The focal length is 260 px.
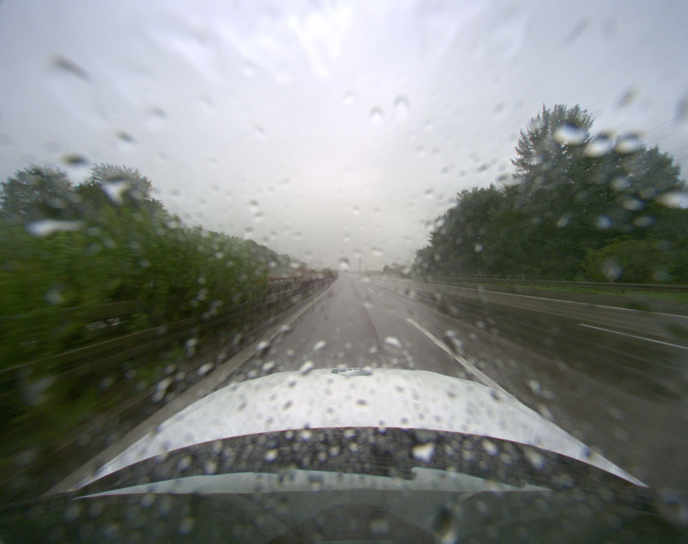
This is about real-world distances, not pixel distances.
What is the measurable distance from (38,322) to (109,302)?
0.99 m

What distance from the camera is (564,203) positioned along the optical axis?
2506 centimetres

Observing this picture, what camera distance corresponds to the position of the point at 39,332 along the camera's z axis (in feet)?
7.48

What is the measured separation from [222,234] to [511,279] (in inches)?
957

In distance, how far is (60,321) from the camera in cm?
233

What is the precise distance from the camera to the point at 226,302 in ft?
17.6

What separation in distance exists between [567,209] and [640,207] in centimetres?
729

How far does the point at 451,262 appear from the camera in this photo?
1878 inches

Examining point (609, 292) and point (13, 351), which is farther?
point (609, 292)

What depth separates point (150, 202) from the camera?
13.3 ft

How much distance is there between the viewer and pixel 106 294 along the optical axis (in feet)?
9.54

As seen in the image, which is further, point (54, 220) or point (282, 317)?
point (54, 220)

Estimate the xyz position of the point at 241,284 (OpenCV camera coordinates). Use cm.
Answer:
(-254, 32, 607)

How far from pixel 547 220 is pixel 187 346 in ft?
106

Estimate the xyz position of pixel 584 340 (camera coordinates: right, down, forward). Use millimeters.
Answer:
(4908, 1446, 5368)

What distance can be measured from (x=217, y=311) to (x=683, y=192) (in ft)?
128

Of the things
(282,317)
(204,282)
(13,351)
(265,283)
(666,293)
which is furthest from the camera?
(666,293)

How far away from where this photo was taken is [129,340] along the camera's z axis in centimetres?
337

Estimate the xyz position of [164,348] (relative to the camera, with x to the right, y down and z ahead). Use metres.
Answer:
(-2.92, 1.21, 4.08)

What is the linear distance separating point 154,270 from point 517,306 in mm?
12455

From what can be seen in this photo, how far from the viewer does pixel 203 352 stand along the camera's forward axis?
4.49 meters

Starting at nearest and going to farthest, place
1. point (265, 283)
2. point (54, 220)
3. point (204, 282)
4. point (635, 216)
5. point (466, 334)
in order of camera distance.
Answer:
point (204, 282)
point (466, 334)
point (265, 283)
point (635, 216)
point (54, 220)

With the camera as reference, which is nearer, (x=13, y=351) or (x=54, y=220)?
(x=13, y=351)
